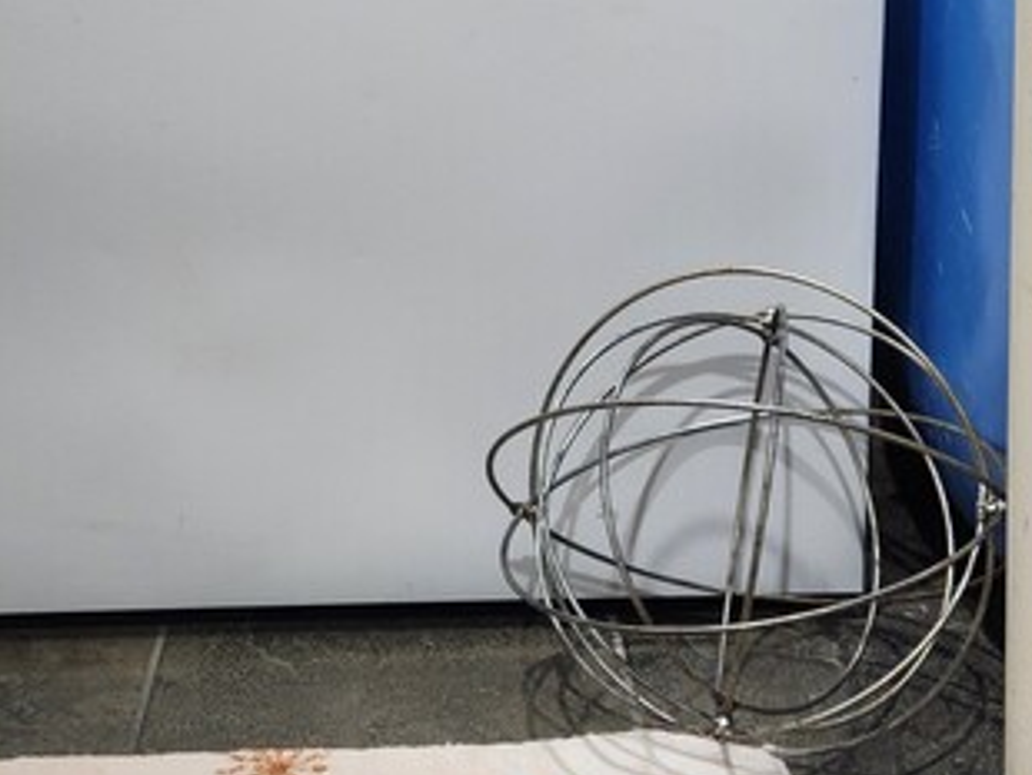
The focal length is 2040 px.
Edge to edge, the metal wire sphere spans 0.32 m.
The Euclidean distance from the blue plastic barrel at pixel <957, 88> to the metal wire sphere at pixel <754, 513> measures 0.32 m.
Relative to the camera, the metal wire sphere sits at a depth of 1.38 m.
